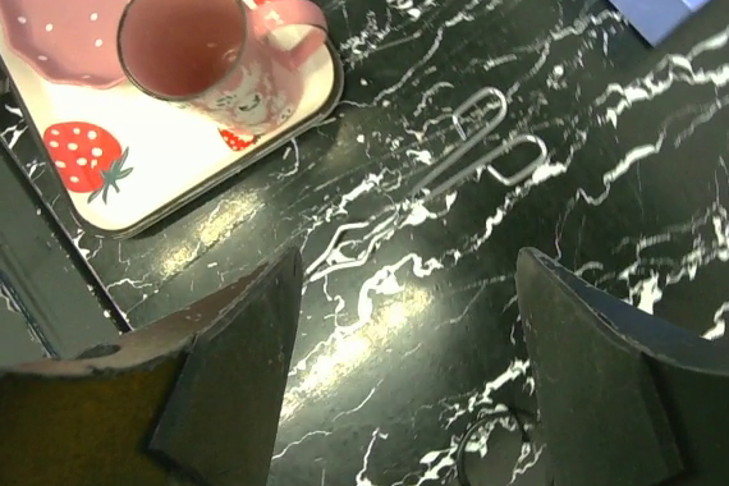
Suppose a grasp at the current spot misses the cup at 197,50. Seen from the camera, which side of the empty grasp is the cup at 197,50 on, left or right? left
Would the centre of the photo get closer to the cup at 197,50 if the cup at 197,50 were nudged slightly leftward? no
